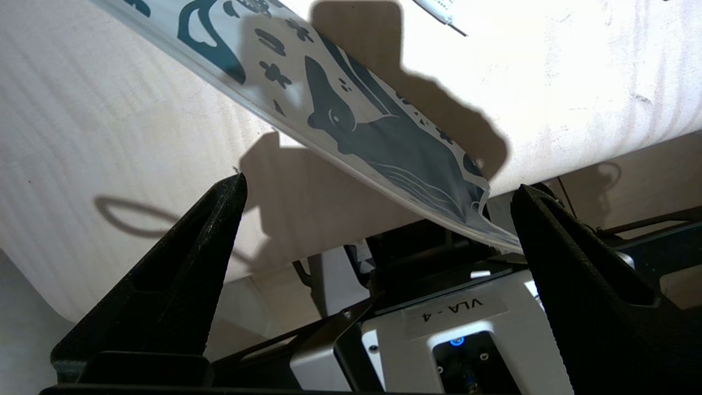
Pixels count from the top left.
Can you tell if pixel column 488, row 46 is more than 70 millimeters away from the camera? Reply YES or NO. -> YES
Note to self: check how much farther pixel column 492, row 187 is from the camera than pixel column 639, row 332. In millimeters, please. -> 148 millimeters
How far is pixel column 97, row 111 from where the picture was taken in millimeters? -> 191 millimeters
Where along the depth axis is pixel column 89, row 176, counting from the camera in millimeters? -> 205 millimeters
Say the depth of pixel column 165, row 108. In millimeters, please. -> 192 millimeters
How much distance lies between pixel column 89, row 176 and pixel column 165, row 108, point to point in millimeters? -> 64 millimeters
